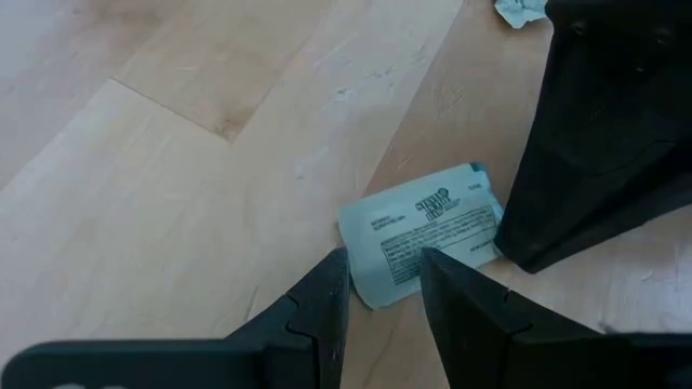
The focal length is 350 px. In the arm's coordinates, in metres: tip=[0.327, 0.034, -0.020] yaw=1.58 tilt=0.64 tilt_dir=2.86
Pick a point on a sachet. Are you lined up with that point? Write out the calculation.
Sachet: at (426, 229)
Spot straight below the gripper: (381, 258)
Error right in the image ≈ 0.013 m
Error up in the image ≈ 0.009 m
Image right, in the arm's axes = (cos(yaw), sin(yaw)) = (cos(1.58), sin(1.58)) = (-0.009, 1.000)
Image up, in the arm's axes = (-sin(yaw), cos(yaw)) = (-1.000, -0.009)
Move = error right × image right + error up × image up = 0.013 × (-0.009, 1.000) + 0.009 × (-1.000, -0.009) = (-0.009, 0.013) m
Goal = tip + move = (0.327, 0.034) + (-0.009, 0.013) = (0.318, 0.047) m
Length of the move = √((-0.009)² + 0.013²) = 0.016 m
Lined up (within 0.02 m)? 0.016 < 0.02, so yes
